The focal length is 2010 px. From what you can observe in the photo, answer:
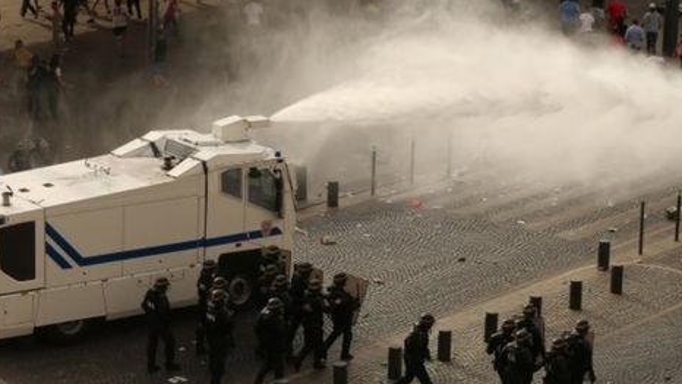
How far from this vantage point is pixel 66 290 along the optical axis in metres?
29.8

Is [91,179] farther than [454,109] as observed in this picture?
No

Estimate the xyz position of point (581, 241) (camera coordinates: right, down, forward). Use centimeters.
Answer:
(440, 90, 3669)

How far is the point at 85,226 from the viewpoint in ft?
97.8

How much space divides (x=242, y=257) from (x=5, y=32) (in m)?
18.7

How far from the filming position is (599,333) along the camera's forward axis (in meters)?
31.6

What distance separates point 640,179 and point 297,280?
13.2 meters

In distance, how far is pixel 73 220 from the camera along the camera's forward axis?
97.4 feet

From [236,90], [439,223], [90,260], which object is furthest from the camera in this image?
[236,90]

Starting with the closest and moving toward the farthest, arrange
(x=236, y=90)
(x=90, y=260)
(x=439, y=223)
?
(x=90, y=260) → (x=439, y=223) → (x=236, y=90)

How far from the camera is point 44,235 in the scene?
29.4m

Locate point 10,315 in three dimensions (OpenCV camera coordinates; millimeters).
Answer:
(-4837, 1812, 29395)

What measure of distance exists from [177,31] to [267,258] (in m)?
19.0

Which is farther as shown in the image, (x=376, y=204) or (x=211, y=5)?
(x=211, y=5)

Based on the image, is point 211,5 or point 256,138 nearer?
point 256,138

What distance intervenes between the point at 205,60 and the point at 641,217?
15.2 m

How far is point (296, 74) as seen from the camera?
47.8 meters

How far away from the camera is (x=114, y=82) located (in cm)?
4610

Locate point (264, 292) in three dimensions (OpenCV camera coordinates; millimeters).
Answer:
(-1145, 1493, 29892)

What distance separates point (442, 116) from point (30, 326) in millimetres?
15459

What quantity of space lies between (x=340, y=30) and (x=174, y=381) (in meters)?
23.2

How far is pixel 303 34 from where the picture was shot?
50.5m

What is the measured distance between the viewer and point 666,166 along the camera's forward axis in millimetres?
41963
